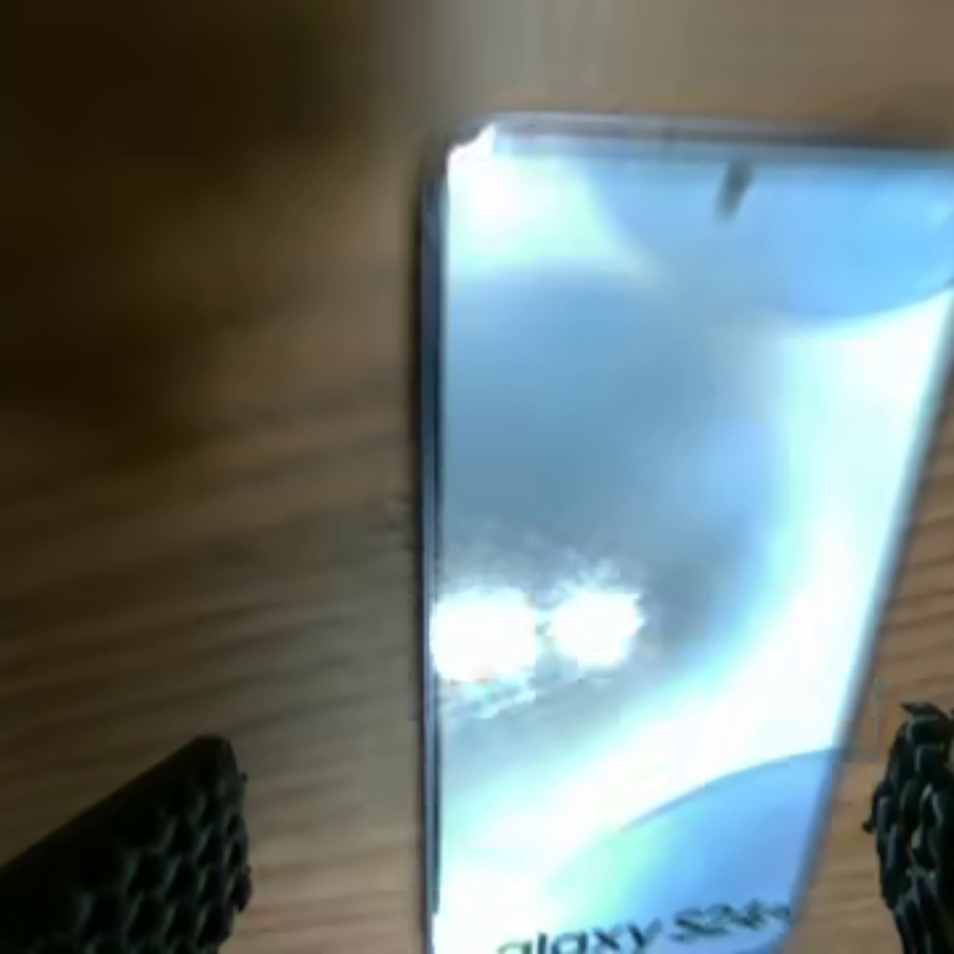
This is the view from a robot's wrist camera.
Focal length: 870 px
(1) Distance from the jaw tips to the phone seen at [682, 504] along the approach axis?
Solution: Approximately 1.8 inches.
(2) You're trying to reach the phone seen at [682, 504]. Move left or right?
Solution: Right.
